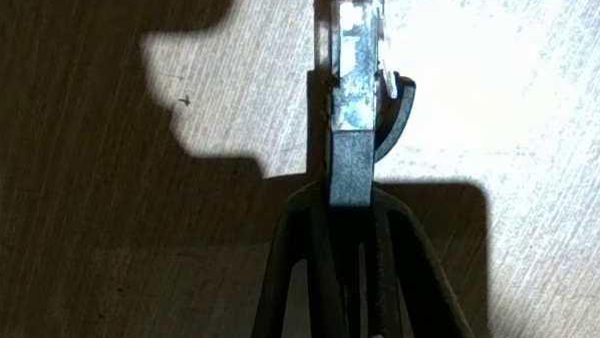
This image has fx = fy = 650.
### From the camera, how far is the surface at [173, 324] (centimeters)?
13.7 cm, roughly.

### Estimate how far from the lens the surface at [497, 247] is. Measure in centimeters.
Estimated at 13.2 cm.

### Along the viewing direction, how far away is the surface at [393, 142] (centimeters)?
The depth is 12.4 cm.

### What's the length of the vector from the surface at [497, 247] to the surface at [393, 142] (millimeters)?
My estimate is 32 mm.

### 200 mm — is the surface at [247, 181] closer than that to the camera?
yes

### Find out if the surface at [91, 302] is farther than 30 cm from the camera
no

